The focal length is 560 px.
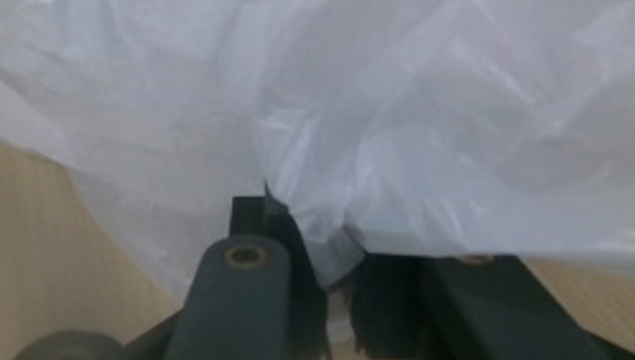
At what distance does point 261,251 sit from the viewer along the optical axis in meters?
0.072

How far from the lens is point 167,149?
4.68 inches

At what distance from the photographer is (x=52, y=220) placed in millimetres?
164

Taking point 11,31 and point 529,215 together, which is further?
point 11,31

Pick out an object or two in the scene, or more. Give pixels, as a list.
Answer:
- film [399,82]

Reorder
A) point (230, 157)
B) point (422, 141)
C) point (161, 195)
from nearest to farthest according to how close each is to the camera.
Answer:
point (422, 141), point (230, 157), point (161, 195)

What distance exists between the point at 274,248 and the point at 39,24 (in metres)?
0.086

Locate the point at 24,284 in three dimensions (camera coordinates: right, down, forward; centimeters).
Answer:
(-8.2, 2.9, 15.1)

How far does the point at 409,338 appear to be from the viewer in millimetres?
83

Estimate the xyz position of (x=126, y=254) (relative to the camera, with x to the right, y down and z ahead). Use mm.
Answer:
(-54, 21, 154)

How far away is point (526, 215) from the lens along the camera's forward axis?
0.264ft

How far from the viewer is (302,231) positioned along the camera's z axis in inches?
3.28

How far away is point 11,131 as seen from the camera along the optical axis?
150 millimetres

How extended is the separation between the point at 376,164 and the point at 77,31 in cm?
7.6

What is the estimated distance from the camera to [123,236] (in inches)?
5.95

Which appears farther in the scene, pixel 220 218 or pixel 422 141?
pixel 220 218

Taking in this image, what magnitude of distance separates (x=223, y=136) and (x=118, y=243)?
0.223 feet

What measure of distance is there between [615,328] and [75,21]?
13.3cm
